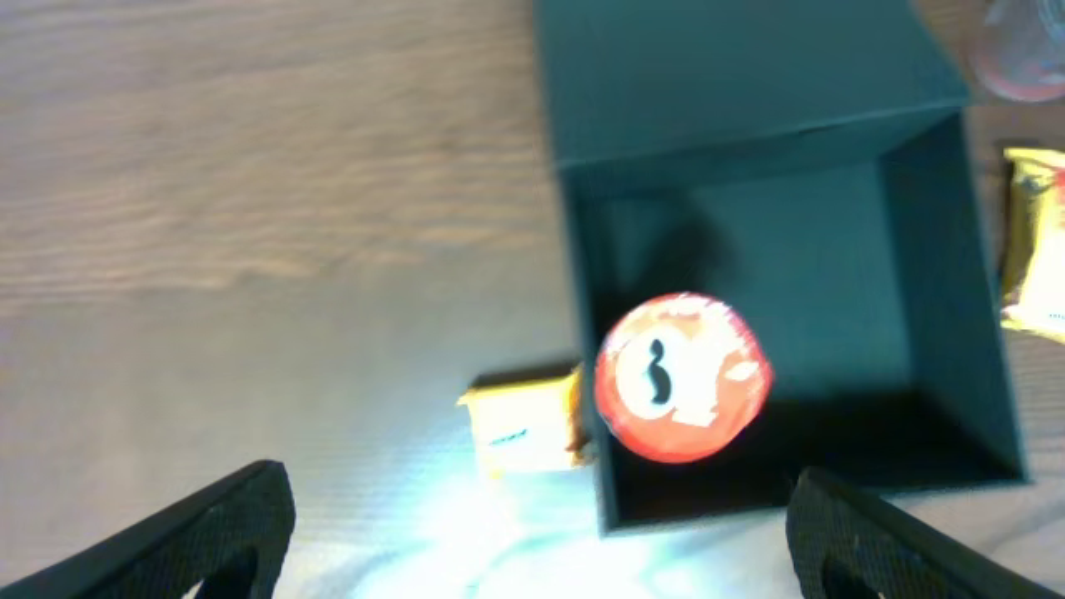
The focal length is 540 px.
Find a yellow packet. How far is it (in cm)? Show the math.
Pixel: (1034, 272)
Edge pixels: (1033, 148), (1033, 331)
Apparent size = 331 - 148 = 183 px
True size ~ 10.7 cm
Distance from the camera = focal length * true size / apparent size = 540 * 10.7 / 183 = 31.6 cm
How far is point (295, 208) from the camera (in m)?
0.362
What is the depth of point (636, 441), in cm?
23.9
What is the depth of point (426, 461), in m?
0.350
